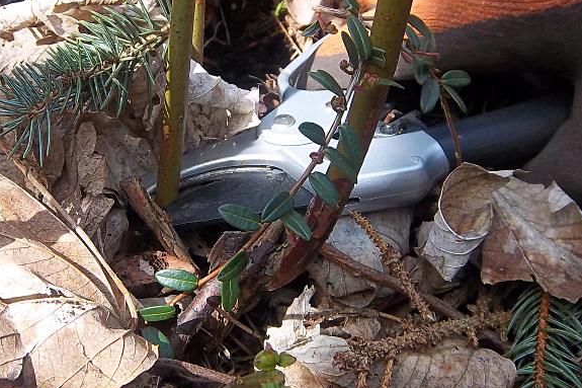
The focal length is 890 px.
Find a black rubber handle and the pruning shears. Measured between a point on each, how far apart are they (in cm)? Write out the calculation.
Black rubber handle: pixel (505, 132), depth ≈ 34.6 cm
Pruning shears: pixel (383, 164), depth ≈ 33.2 cm
Gap across the image ≈ 5.2 cm
Depth gap = 34.6 - 33.2 = 1.4 cm
Straight-line distance = sqrt(gap across the image^2 + depth gap^2) = sqrt(5.2^2 + 1.4^2) = 5.4 cm
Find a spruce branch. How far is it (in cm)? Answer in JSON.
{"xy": [80, 75], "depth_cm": 29.8}
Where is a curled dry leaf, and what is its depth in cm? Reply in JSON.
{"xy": [25, 301], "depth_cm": 27.1}
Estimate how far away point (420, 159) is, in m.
0.333
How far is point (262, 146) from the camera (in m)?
0.338
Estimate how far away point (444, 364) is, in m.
0.296
